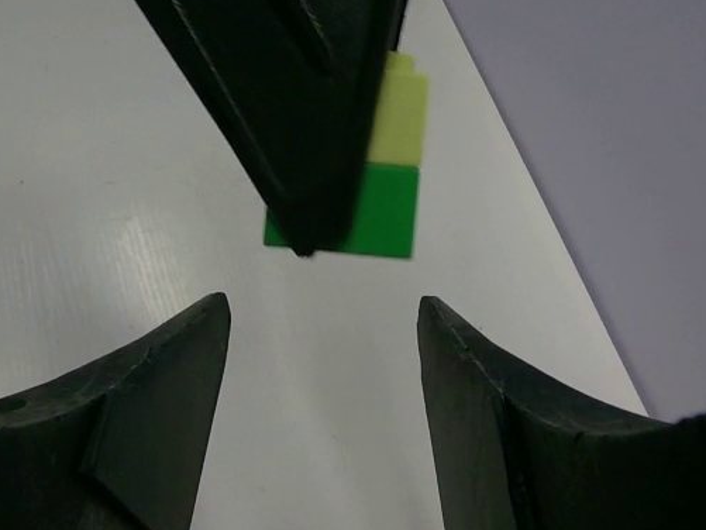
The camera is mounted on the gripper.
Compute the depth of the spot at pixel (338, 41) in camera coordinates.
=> 0.095 m
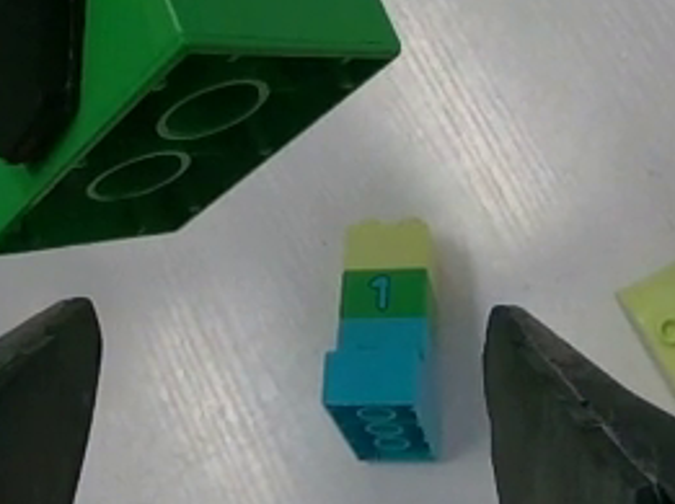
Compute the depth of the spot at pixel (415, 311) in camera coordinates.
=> 0.360 m
